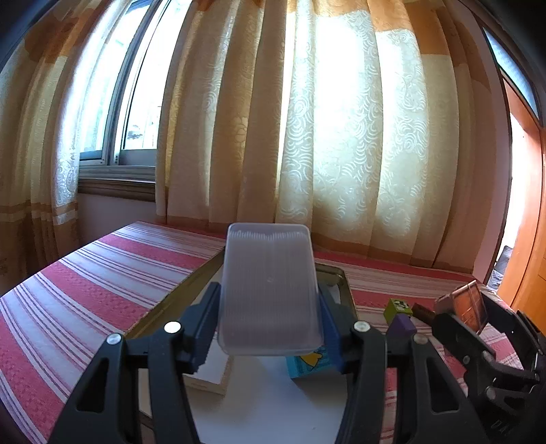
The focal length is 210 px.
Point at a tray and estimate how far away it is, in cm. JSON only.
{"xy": [336, 273], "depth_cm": 31.1}
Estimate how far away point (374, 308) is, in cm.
29.7
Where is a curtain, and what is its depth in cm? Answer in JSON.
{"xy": [341, 137], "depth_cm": 43.1}
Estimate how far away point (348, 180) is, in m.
0.450
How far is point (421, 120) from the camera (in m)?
0.357
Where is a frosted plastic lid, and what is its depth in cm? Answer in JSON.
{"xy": [270, 290], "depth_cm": 10.5}
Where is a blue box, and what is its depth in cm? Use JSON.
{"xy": [305, 364], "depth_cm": 14.8}
